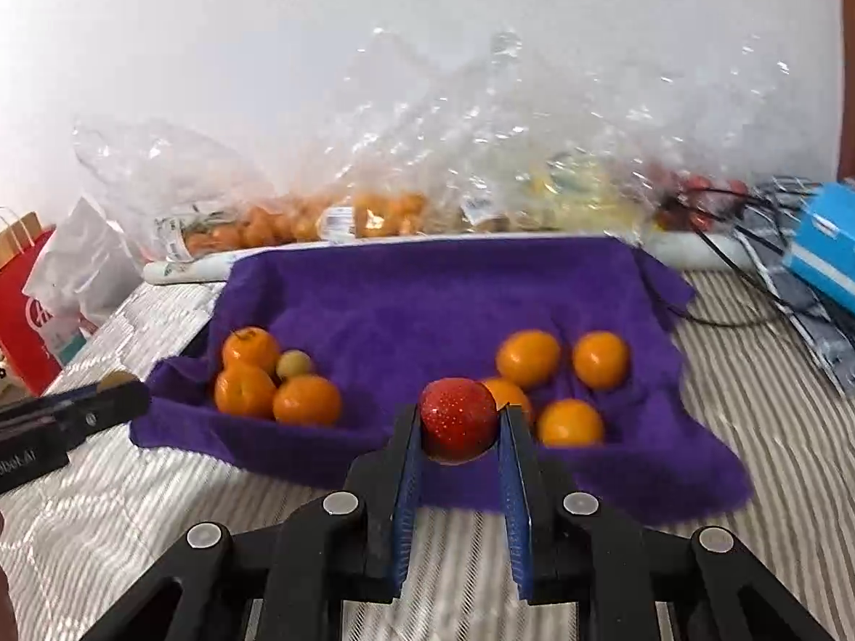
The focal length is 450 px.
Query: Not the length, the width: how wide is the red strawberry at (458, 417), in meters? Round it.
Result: about 0.02 meters
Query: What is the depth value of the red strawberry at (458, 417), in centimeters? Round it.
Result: about 11 centimeters
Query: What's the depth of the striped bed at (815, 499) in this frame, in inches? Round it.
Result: about 6 inches
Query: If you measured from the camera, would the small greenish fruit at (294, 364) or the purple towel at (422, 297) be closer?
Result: the small greenish fruit
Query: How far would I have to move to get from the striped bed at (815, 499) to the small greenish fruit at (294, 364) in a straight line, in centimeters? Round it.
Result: about 33 centimeters
